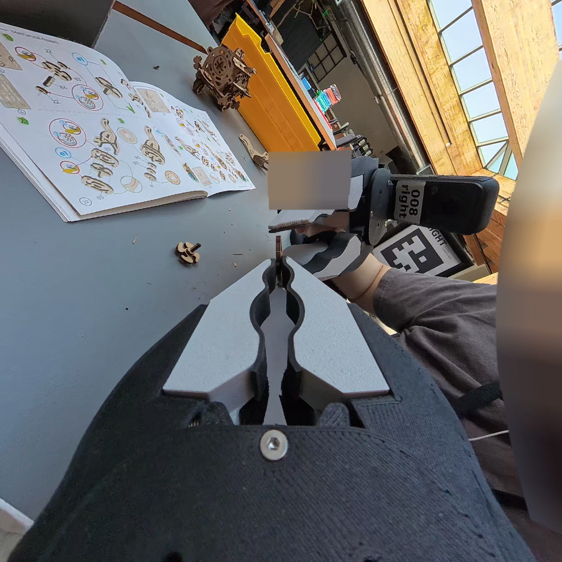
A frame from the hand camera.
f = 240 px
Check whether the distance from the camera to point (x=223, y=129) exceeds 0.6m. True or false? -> false
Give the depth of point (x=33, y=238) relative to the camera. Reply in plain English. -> Point (x=33, y=238) sits about 0.129m away.
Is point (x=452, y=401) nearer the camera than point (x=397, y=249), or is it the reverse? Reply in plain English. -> Point (x=452, y=401) is nearer.
